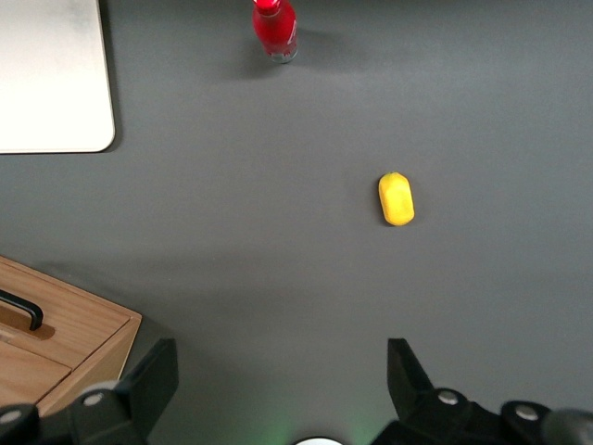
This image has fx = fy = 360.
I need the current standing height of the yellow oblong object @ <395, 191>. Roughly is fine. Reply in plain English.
As it sits, the yellow oblong object @ <395, 191> is 0.04 m tall.
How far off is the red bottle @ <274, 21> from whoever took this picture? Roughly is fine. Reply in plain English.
Measured from the camera, the red bottle @ <274, 21> is 0.39 m away.
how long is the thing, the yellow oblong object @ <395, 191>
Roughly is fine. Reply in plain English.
At its longest, the yellow oblong object @ <395, 191> measures roughly 0.08 m.
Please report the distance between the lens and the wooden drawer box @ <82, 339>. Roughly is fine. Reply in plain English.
In camera coordinates, the wooden drawer box @ <82, 339> has a depth of 0.52 m.
